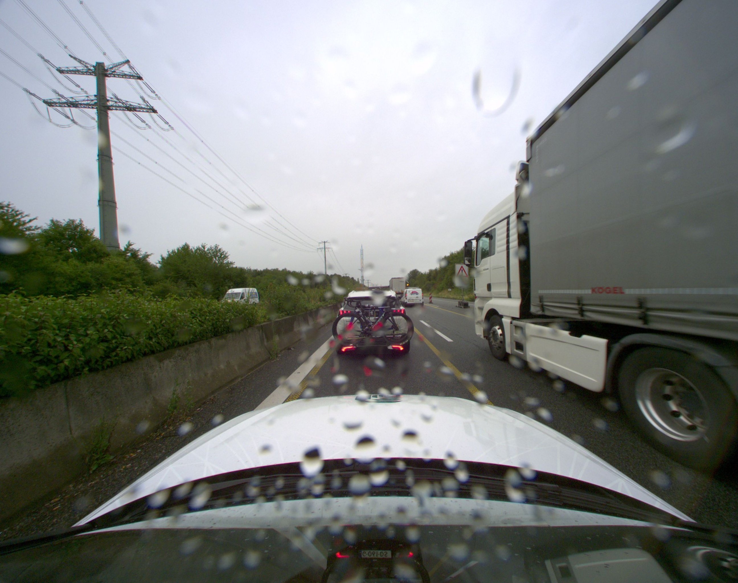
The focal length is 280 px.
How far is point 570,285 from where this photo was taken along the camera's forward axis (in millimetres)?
3622

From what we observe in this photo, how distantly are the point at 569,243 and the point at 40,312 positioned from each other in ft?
18.7

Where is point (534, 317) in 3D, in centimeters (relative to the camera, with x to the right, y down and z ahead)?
(303, 52, 521)

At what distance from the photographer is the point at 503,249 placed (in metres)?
5.55

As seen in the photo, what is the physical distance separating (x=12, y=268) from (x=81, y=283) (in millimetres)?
3541

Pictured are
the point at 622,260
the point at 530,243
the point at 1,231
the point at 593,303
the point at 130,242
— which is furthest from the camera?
the point at 130,242

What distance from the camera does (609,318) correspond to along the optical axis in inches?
119

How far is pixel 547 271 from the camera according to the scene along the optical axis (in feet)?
13.4

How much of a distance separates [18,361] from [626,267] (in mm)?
5334

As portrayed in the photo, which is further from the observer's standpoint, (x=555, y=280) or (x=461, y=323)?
(x=461, y=323)

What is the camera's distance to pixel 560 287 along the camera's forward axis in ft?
12.5

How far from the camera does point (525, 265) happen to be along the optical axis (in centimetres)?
476

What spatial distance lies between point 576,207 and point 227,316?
18.3 ft

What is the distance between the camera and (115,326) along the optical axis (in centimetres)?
292

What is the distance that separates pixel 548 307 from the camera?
409 cm

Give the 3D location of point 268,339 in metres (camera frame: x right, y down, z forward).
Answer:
(-2.56, 1.18, 6.69)

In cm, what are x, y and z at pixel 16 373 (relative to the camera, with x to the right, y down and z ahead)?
(-273, 63, 211)

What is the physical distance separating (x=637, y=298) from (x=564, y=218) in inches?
57.4

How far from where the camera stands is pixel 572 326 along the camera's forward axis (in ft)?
13.9

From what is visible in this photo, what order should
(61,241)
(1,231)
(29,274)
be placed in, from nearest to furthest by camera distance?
(1,231), (29,274), (61,241)

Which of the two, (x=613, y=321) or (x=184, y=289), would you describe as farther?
(x=184, y=289)

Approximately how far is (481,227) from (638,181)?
419 cm
